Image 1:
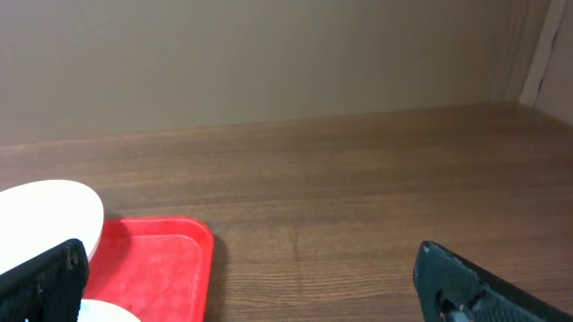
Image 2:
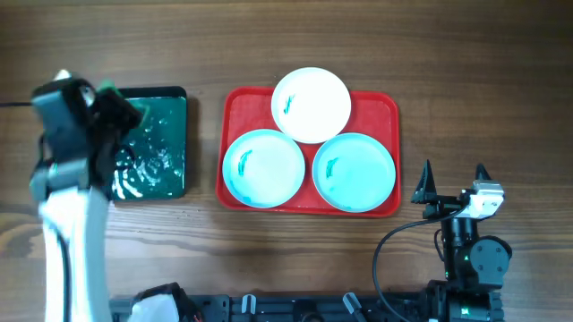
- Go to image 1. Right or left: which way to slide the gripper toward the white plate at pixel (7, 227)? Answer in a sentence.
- I'm going with left.
